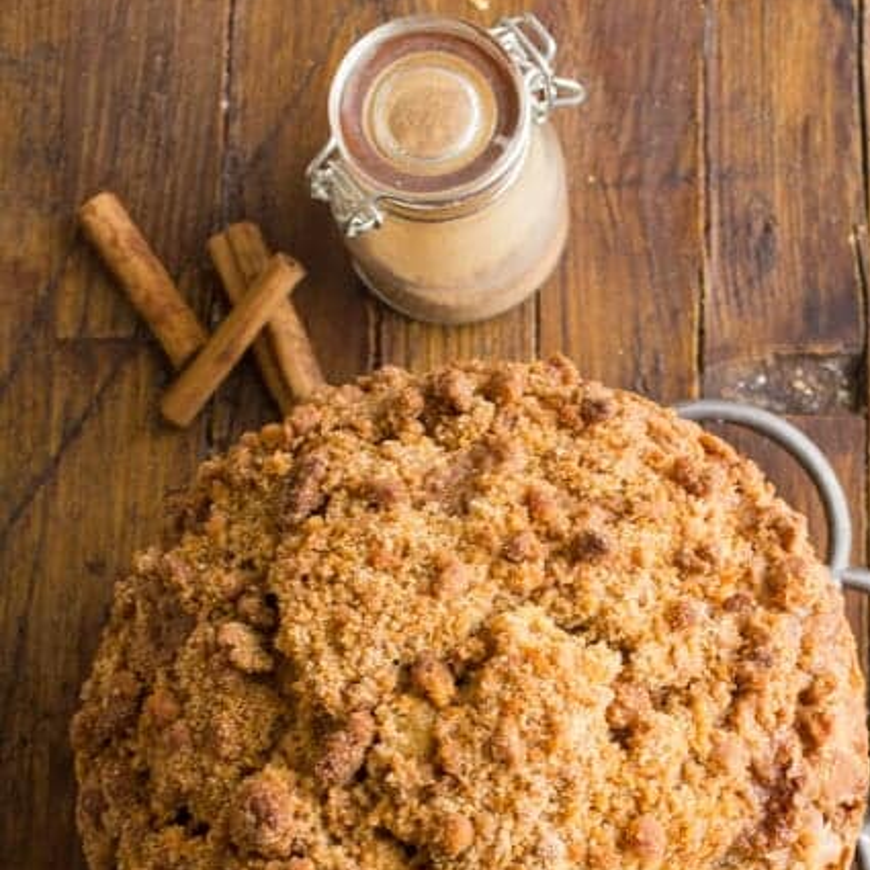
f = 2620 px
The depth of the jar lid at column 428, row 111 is 630 mm.
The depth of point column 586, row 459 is 583 mm.
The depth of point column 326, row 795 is 558 mm.
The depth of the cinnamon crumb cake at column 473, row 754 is 554 mm.
